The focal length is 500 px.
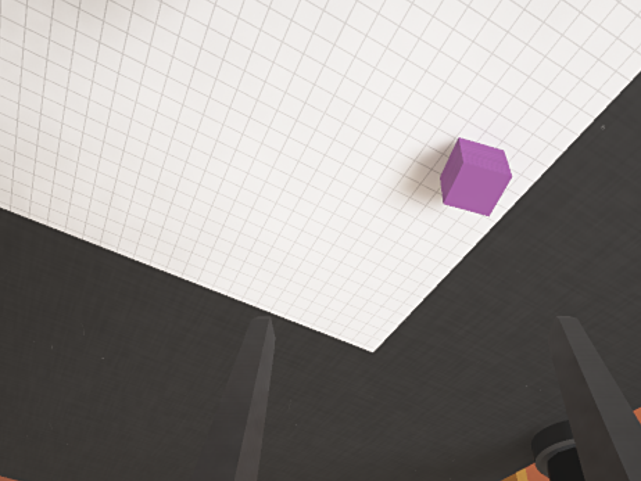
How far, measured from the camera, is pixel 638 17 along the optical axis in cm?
22.8

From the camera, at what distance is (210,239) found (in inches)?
13.71

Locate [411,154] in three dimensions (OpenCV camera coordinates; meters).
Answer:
(0.053, -0.050, 0.288)

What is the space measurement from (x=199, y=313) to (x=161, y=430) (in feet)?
0.672

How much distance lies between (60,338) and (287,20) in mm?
345

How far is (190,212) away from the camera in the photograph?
335 millimetres

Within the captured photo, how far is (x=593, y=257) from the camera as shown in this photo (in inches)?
12.68

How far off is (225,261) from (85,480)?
0.455m

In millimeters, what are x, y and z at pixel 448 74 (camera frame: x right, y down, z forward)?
(67, -86, 256)

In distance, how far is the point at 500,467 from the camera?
516 mm

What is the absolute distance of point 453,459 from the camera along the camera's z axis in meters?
0.514

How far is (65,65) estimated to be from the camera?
28.0cm

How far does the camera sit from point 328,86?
0.882ft
